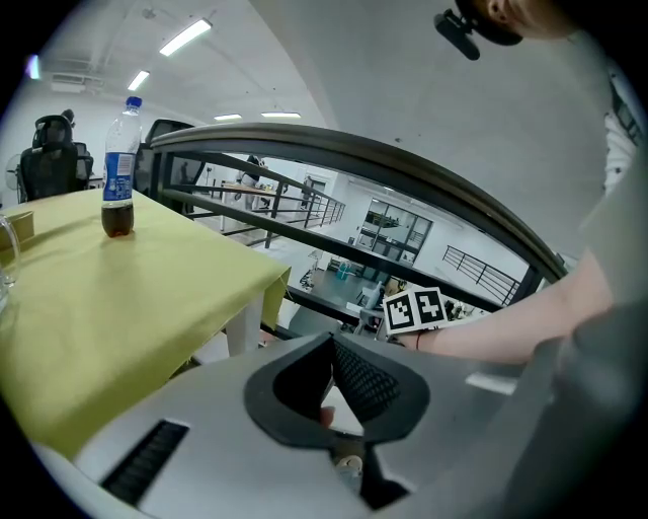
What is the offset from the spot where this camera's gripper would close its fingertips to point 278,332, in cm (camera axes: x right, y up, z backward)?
(-16.2, -18.9, -33.7)

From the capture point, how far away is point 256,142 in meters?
0.30

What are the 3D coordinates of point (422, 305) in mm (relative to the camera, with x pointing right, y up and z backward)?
(151, -77, -212)

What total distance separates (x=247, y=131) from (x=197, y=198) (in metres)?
0.28

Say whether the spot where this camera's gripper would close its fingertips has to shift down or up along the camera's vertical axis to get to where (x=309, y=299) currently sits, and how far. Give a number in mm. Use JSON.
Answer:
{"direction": "down", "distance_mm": 64}

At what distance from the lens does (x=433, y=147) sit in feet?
8.84

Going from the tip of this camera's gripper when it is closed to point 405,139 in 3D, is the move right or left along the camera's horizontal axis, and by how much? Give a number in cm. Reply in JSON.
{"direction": "right", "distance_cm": 183.4}

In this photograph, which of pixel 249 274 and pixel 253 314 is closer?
pixel 249 274

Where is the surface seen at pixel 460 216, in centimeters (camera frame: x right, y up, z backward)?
(28.1, 8.6, -25.7)

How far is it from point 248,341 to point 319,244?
267mm

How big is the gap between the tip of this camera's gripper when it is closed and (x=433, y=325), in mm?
190

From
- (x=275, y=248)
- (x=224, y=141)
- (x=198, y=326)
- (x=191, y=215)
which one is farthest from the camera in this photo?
(x=275, y=248)

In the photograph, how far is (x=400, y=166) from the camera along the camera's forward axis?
0.25 metres

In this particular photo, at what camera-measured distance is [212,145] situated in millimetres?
325

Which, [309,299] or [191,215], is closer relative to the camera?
[309,299]

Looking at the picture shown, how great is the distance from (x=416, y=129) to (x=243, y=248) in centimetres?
395.7

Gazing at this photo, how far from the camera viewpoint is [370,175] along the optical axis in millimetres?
278

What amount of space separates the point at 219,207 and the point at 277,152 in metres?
0.24

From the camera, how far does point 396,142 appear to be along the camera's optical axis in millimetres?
3078

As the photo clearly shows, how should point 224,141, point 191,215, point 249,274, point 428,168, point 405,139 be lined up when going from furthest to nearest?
point 405,139, point 191,215, point 224,141, point 428,168, point 249,274

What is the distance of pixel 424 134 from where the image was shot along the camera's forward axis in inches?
94.52

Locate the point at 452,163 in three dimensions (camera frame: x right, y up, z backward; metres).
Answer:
(3.242, 2.428, -2.929)

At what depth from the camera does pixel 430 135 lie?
7.703 feet

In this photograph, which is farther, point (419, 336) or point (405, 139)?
point (405, 139)

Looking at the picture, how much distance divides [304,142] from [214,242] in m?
0.27

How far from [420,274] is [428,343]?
0.551 ft

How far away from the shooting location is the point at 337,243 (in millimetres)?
343
